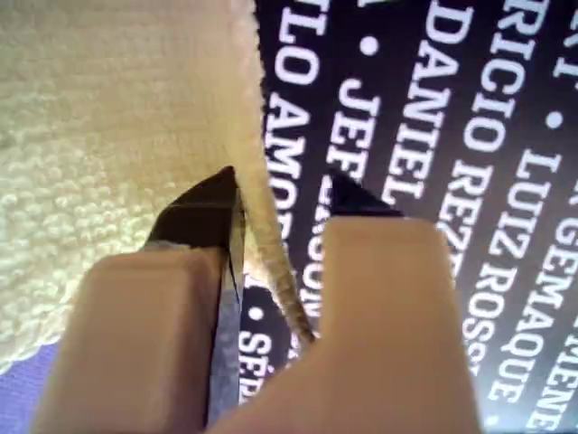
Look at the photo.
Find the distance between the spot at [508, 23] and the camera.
About 28.9cm.

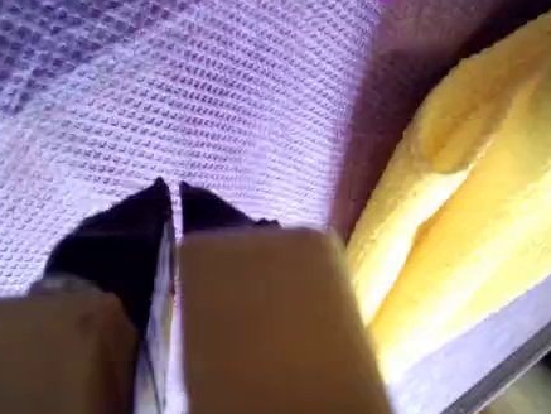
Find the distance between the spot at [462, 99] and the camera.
About 12.7cm.

